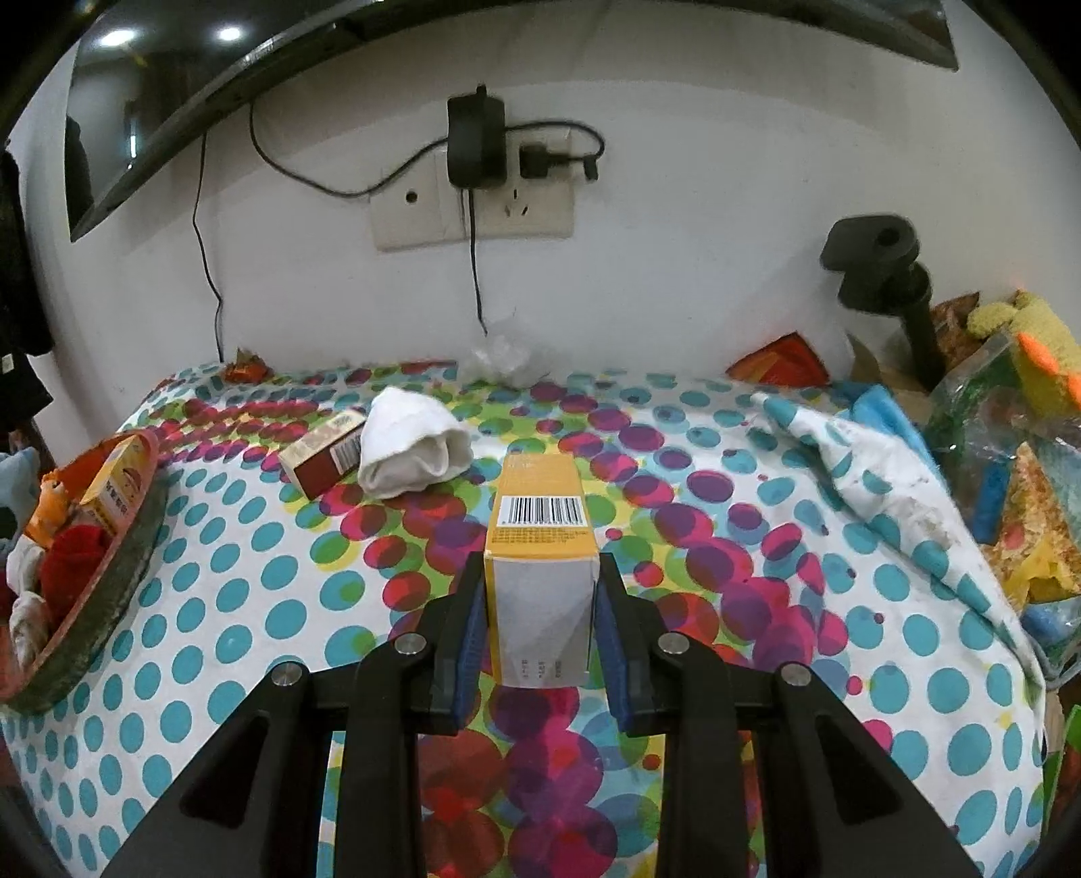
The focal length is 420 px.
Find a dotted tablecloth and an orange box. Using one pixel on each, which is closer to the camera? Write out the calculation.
Dotted tablecloth: pixel (271, 608), depth ≈ 17.0 cm
Orange box: pixel (541, 541), depth ≈ 10.5 cm
Compare the depths: 10.5 < 17.0
Answer: orange box
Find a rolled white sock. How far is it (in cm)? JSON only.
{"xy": [413, 446], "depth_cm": 21.6}
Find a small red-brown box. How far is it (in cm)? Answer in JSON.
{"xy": [325, 453], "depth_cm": 23.2}
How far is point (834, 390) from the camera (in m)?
0.29
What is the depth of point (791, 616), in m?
0.14
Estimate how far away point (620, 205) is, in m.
0.26
